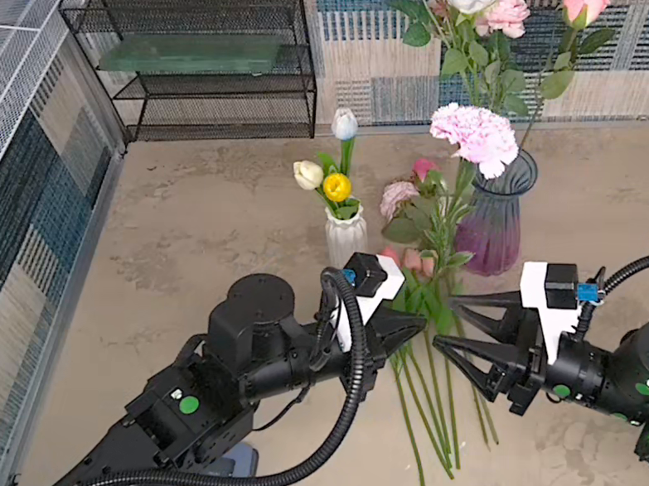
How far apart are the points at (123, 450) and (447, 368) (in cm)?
50.8
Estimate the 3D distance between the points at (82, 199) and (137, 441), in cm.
76.1
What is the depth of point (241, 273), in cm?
103.6
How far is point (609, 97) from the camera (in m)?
1.239
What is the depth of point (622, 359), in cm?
53.4
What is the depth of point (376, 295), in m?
0.575
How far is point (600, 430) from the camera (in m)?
0.869
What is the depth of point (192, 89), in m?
1.178
